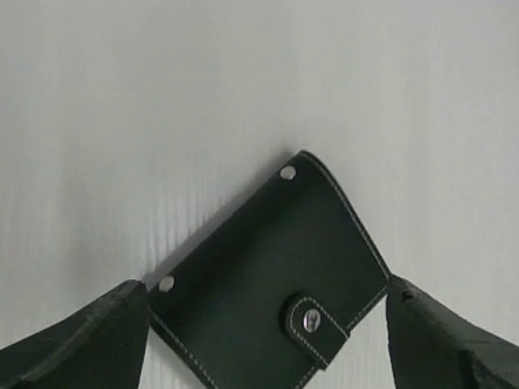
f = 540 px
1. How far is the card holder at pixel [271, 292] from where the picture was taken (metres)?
0.229m
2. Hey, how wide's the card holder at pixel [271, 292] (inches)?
4.0in
